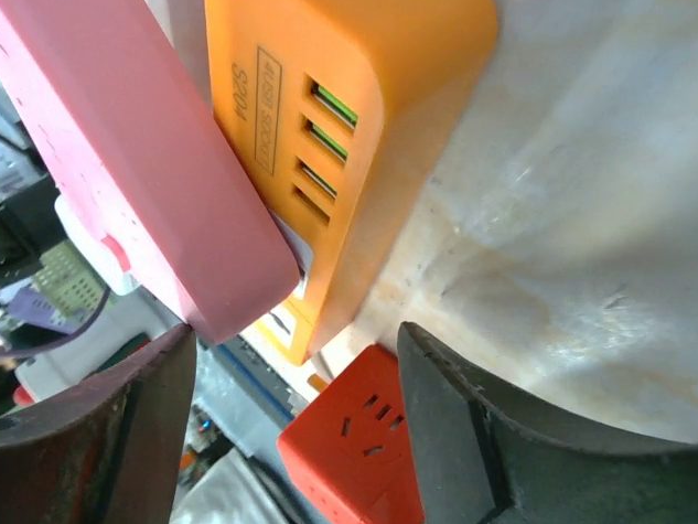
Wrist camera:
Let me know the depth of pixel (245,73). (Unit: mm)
Somewhere near 100 mm.

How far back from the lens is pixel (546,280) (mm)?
120 mm, roughly.

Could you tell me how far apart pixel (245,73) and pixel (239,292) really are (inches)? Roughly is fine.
The distance is about 2 in.

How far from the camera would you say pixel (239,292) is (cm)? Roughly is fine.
Somewhere near 12 cm.

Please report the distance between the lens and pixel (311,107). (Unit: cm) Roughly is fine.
Depth: 9 cm.

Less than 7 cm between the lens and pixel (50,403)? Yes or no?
no

